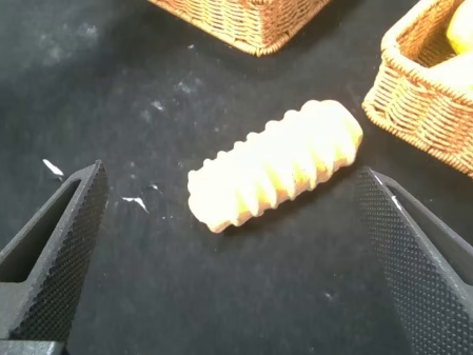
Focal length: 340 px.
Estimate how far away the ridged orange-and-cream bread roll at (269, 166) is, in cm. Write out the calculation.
True size: about 14.5 cm
Endpoints: (192, 210), (355, 119)
Size in the image = sqrt((355 - 192)^2 + (210 - 119)^2) = 187 px
Distance = focal length * true size / size in the image = 340 * 14.5 / 187 = 26.4 cm
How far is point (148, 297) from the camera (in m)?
0.262
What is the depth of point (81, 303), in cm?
26.9
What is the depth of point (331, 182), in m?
0.276
